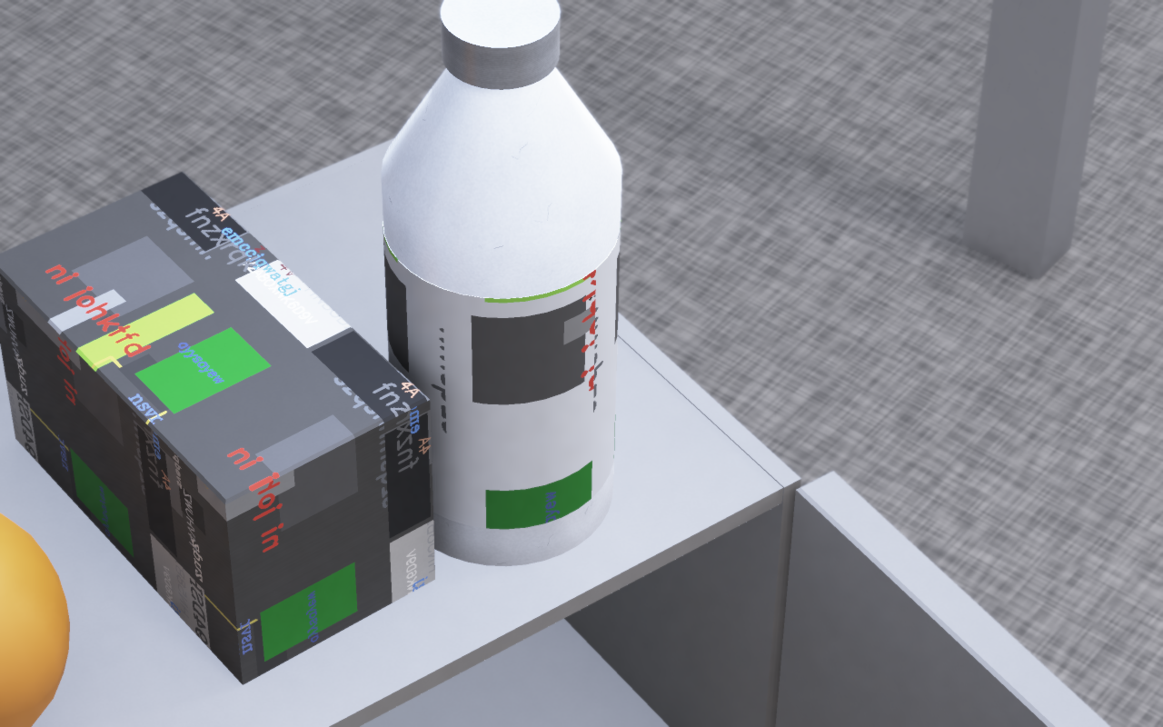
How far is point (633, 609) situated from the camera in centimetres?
98.1

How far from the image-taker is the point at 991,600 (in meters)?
2.46

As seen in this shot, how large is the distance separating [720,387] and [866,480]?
0.545 ft

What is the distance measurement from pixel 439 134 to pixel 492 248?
0.105ft

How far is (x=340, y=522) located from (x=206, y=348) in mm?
59

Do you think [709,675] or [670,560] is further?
[709,675]

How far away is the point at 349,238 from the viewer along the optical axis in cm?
94.6

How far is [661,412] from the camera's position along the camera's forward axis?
88.9 centimetres

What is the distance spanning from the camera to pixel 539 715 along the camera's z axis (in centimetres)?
99.8

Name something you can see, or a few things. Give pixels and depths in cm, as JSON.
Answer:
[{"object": "box", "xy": [218, 423], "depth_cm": 78.1}]

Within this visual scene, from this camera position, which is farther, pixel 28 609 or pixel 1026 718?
pixel 1026 718

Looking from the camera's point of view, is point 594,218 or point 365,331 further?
point 365,331

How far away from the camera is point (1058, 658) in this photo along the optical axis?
94.83 inches

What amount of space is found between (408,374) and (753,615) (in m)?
0.16

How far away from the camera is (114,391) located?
791mm

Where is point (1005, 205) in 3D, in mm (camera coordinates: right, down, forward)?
(386, -143, 2720)

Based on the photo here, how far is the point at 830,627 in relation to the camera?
882mm

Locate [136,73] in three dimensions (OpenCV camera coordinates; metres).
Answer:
(-0.441, -0.288, 2.966)
